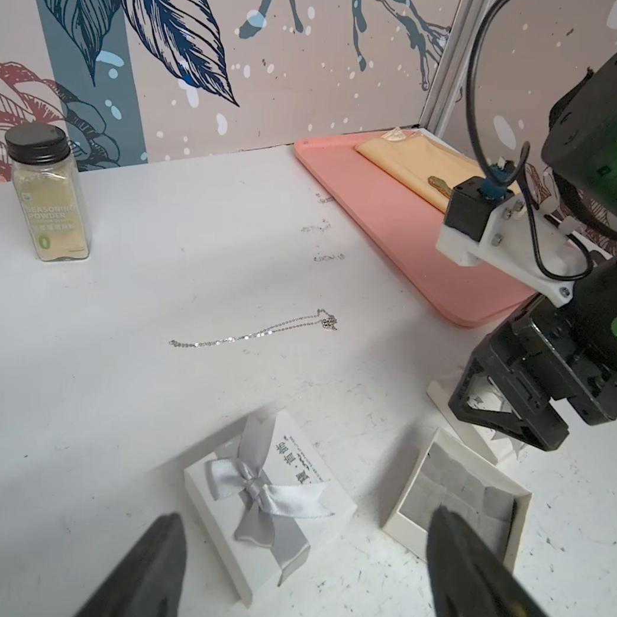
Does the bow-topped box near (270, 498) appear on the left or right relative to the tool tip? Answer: left
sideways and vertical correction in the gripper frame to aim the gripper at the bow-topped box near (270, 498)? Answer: Left 0.020 m / down 0.105 m.
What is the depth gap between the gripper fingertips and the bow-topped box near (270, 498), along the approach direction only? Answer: Approx. 0.092 m.
